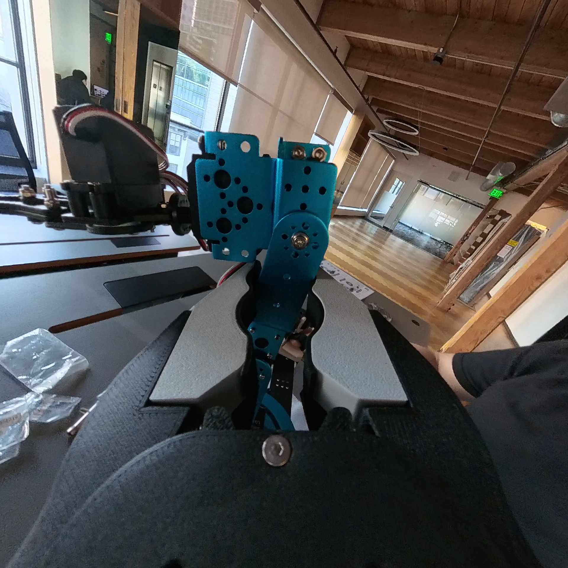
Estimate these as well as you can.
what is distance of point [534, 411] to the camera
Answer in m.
Roughly 0.3 metres

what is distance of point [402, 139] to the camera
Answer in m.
Roughly 4.8 metres

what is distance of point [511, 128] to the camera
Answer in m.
Roughly 4.4 metres

